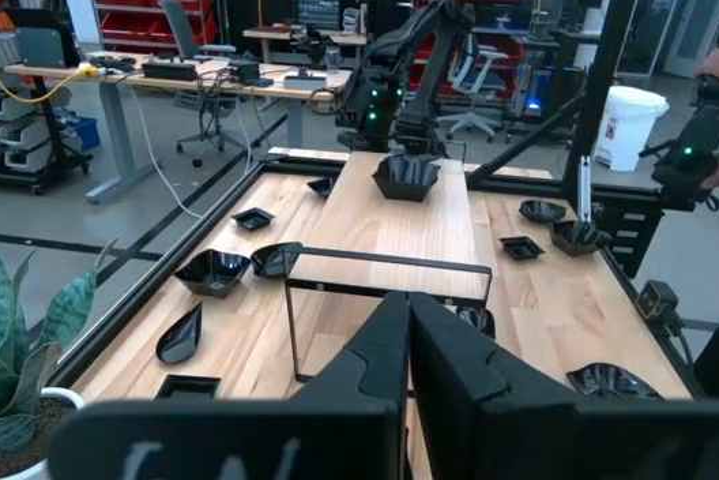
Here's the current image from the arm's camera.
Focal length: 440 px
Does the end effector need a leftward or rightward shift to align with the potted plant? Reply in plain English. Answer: Left!
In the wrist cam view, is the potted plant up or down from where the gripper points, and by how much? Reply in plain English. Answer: Roughly 185 mm down.
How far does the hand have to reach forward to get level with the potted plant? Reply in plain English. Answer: 172 mm ahead.
